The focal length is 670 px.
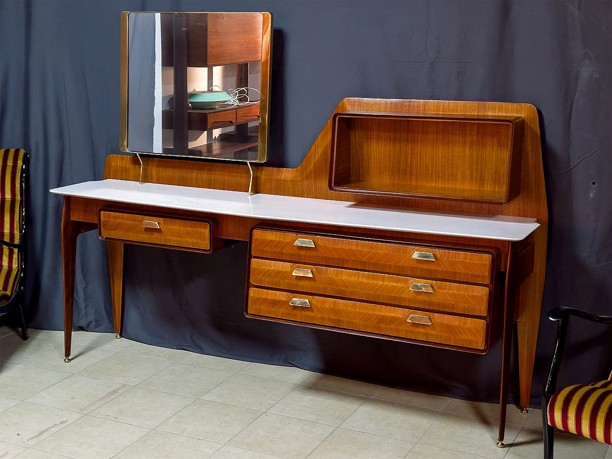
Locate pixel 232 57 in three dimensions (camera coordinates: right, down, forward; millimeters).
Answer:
(-312, -731, 2854)

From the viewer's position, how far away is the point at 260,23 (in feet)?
9.17

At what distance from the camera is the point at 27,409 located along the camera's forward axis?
105 inches

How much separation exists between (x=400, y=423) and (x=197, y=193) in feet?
4.18

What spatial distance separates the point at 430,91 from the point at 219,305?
55.5 inches

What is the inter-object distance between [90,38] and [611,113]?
2.34m

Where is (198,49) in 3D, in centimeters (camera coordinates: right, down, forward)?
(-47, -78, 291)

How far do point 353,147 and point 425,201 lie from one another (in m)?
0.37

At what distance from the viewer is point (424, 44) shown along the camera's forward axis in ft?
8.70

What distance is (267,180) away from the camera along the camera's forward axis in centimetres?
295

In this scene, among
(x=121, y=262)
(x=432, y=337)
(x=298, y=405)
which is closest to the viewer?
(x=432, y=337)

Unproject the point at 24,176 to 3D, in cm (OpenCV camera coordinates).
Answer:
(-138, -26, 329)

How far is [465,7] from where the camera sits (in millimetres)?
2572

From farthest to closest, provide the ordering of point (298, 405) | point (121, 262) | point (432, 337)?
point (121, 262) > point (298, 405) > point (432, 337)

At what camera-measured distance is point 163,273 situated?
3.34 meters

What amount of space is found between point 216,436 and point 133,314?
3.73 ft

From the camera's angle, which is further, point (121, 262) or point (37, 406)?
point (121, 262)

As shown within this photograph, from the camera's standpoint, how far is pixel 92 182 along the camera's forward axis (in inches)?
124

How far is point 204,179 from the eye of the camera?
3.06 meters

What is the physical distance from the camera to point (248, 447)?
2.42 meters

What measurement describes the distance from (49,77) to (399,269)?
208 centimetres

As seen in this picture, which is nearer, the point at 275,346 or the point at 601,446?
the point at 601,446
